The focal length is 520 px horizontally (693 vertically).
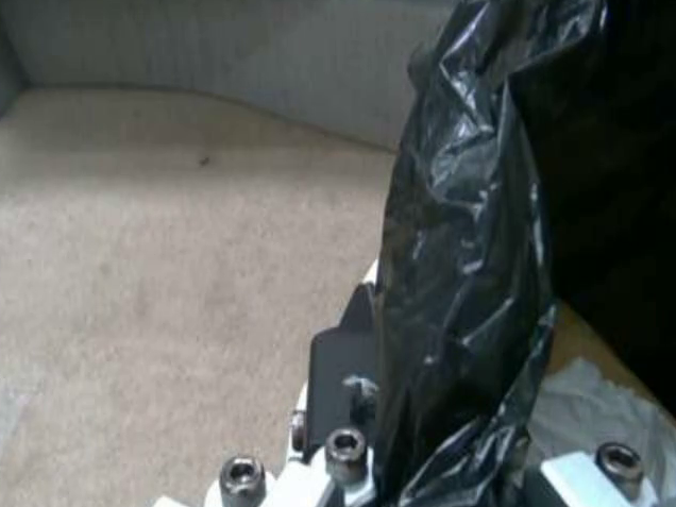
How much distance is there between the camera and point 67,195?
734 millimetres

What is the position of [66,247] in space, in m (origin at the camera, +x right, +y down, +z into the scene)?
(-0.354, -0.006, 0.661)

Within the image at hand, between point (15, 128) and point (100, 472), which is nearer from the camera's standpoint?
point (100, 472)

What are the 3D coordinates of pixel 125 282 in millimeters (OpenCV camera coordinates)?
(-259, 27, 619)

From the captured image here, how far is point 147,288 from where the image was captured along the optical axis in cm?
61.0

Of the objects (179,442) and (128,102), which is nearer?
(179,442)

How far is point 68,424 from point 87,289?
157mm

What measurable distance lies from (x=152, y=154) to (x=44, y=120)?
0.229m

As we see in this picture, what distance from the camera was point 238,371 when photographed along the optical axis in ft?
1.744

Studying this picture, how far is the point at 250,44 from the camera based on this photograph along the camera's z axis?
789mm

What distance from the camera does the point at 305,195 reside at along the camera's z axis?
71.6cm

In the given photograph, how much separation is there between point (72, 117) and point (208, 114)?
0.765 feet

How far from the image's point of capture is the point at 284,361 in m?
0.538

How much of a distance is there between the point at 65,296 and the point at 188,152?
0.850 ft

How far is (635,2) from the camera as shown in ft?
0.460

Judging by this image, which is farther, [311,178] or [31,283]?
[311,178]

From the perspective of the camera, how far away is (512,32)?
0.412ft
